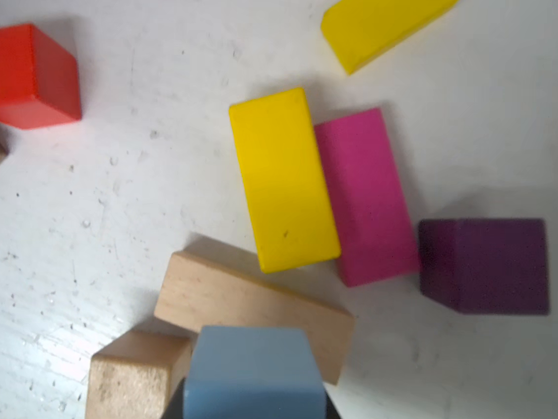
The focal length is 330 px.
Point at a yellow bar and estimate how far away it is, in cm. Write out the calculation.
Location: (274, 133)
Edge pixels: (244, 189), (322, 172)
Span in pixels = √((322 − 244)² + (189 − 172)²) = 80 px
Actual span ≈ 2.8 cm
Depth = focal length × actual span ÷ span in pixels = 330 × 2.8 ÷ 80 = 11.5 cm
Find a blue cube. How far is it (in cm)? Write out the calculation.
Location: (254, 390)
Edge pixels: (184, 415), (324, 417)
Span in pixels = √((324 − 184)² + (417 − 415)²) = 140 px
Actual span ≈ 3.0 cm
Depth = focal length × actual span ÷ span in pixels = 330 × 3.0 ÷ 140 = 7.1 cm
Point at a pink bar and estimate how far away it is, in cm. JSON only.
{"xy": [369, 207], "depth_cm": 12.6}
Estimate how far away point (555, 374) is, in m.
0.131
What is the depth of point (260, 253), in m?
0.116
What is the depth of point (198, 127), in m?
0.149
